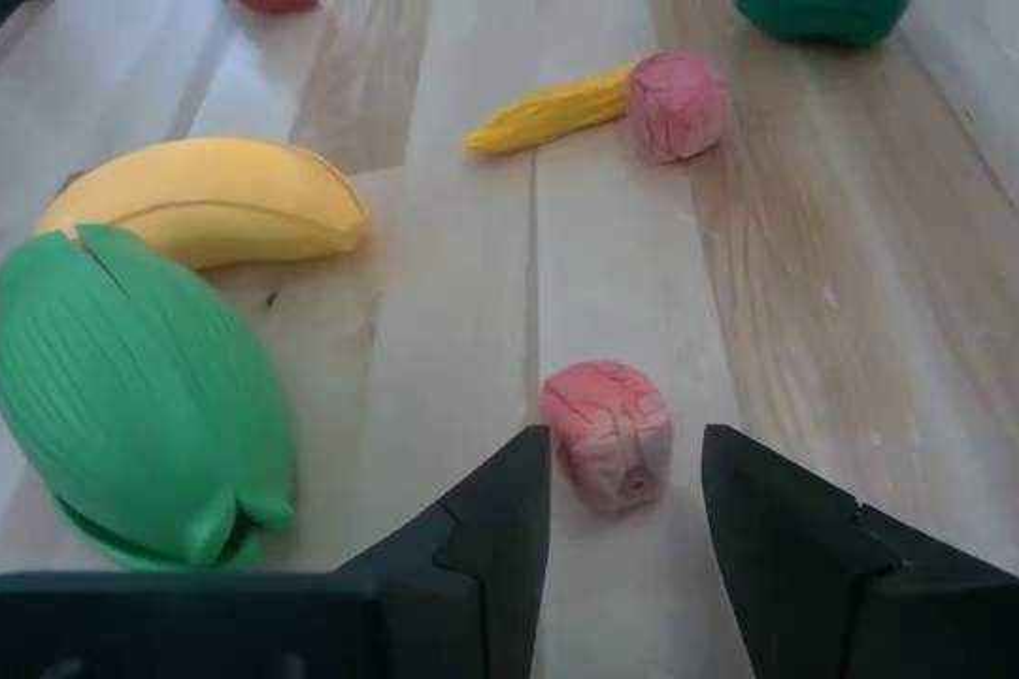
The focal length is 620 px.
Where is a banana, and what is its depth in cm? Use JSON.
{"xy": [210, 198], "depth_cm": 16.0}
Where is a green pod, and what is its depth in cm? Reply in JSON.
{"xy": [134, 397], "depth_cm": 11.3}
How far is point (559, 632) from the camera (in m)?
0.116
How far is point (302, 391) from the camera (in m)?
0.154
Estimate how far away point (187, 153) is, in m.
0.164
